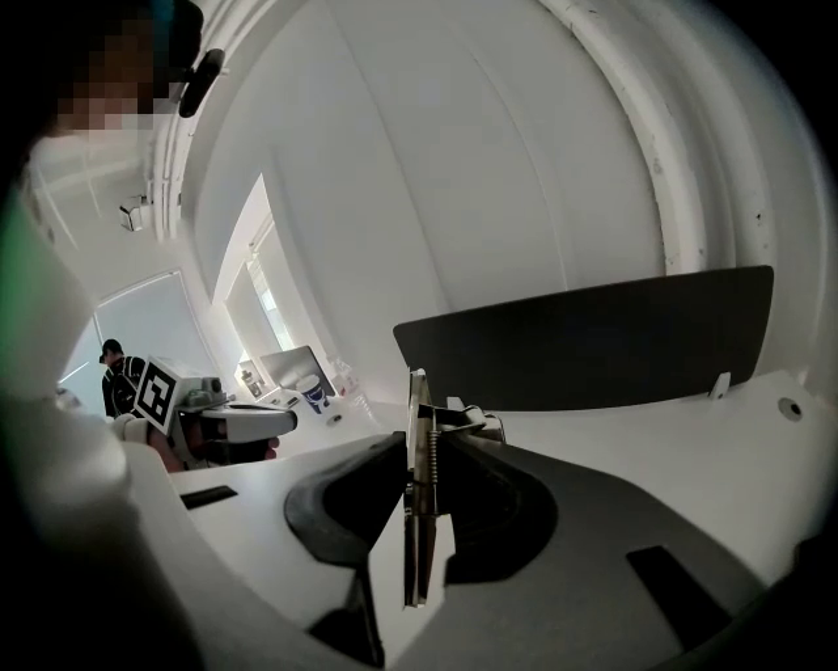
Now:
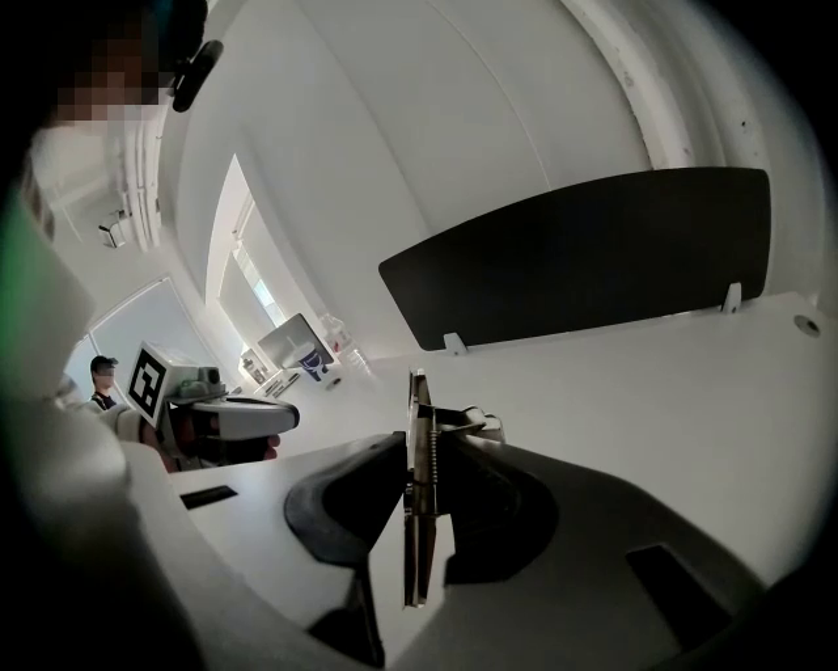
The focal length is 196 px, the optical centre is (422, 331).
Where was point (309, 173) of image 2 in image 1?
[333, 216]
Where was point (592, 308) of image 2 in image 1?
[586, 392]
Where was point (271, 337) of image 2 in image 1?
[275, 357]
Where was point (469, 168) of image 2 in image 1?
[489, 244]
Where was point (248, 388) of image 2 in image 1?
[242, 395]
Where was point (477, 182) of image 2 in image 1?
[495, 260]
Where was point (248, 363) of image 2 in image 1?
[246, 375]
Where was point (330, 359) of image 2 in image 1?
[332, 393]
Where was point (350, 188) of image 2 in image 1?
[372, 241]
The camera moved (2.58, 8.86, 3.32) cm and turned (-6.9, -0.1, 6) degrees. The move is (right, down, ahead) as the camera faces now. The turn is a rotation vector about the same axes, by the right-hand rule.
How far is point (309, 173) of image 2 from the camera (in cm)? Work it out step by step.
In image 1: (333, 216)
Lens distortion: too large to triangulate
Depth ≈ 44.5 cm
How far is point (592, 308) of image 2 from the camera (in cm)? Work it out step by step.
In image 1: (586, 392)
Lens distortion: too large to triangulate
Depth ≈ 29.2 cm
